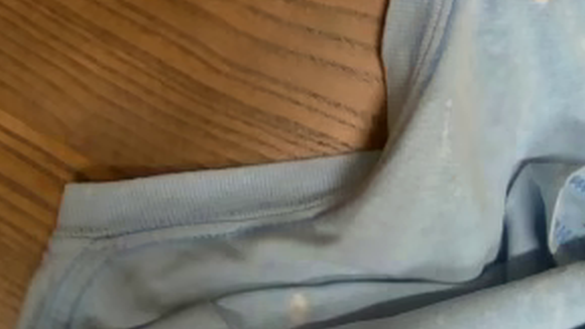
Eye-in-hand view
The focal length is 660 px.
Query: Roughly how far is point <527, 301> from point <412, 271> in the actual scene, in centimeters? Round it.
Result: Roughly 4 cm.
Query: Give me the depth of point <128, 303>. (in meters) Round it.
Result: Roughly 0.22 m.
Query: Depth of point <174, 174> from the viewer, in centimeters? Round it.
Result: It's 22 cm away.
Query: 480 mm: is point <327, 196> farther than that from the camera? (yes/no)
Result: No.
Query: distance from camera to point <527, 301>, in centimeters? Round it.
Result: It's roughly 22 cm from the lens.
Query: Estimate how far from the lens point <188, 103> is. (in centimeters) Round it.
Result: Roughly 22 cm.
